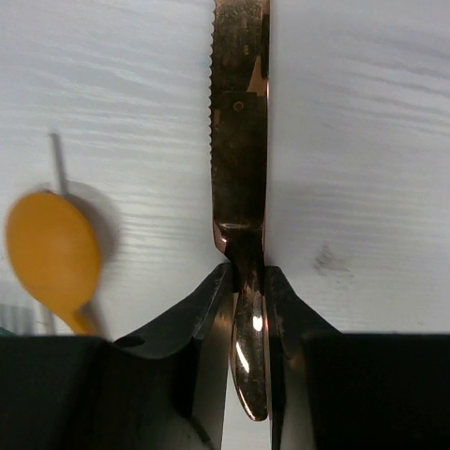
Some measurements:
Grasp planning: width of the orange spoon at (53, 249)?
approx. 3.3 centimetres
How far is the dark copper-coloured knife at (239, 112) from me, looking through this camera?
approx. 11.3 centimetres
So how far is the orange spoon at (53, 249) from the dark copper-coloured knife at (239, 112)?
approx. 8.2 centimetres
